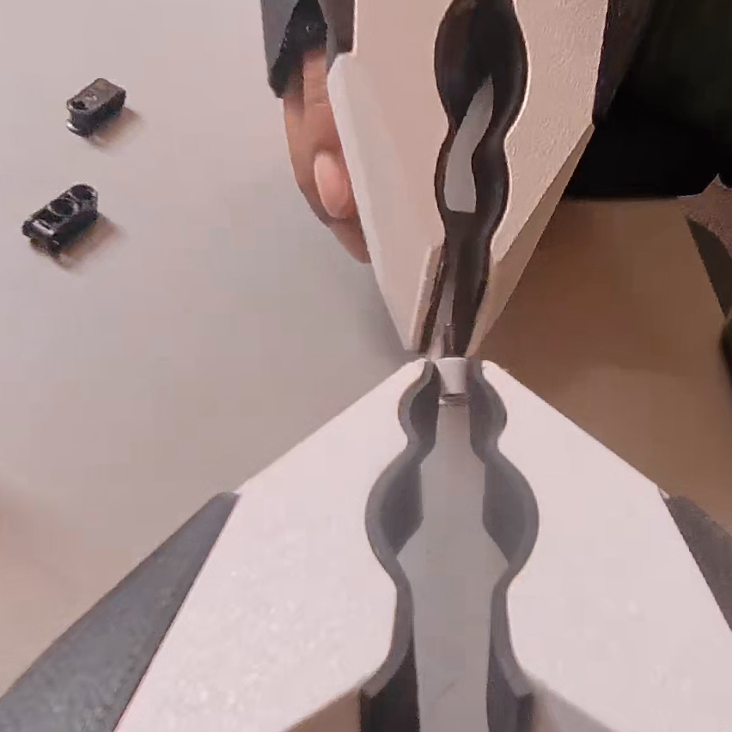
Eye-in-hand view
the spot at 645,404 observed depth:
25.1 cm
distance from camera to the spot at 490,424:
11.6 cm
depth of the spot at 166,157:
24.7 cm
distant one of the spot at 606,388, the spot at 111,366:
The spot at 606,388
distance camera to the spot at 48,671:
7.3 cm
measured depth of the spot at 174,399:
19.4 cm
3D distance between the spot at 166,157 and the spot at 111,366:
8.6 cm
